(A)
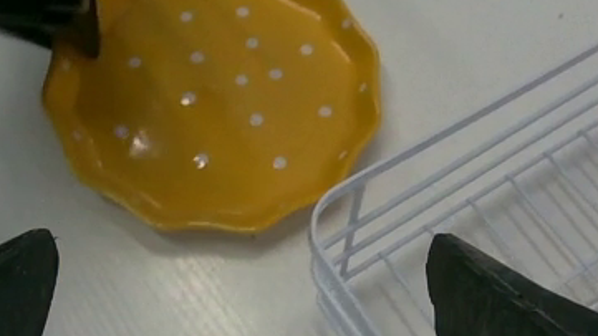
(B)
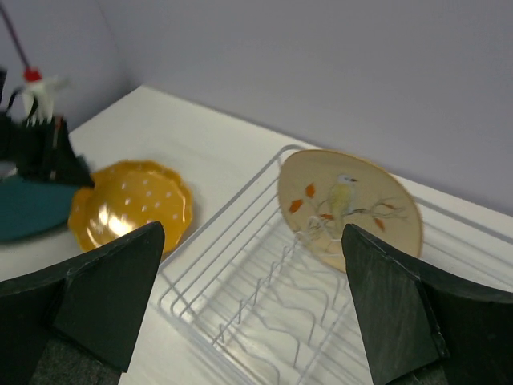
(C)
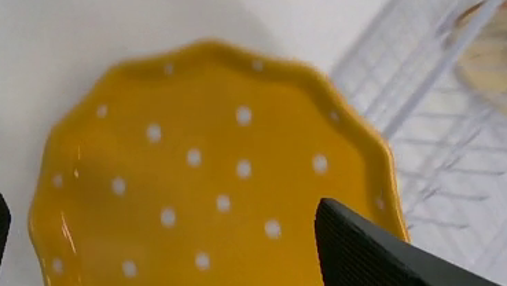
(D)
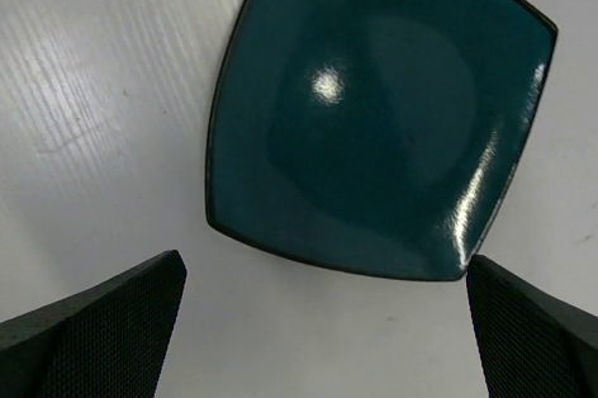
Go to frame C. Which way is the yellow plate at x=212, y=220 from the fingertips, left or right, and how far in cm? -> 2.2cm to the right or so.
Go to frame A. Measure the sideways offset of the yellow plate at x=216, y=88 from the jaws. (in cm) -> 2.4cm to the left, approximately.
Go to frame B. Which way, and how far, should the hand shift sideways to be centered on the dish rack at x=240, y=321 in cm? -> I'd say 2.6cm to the left.
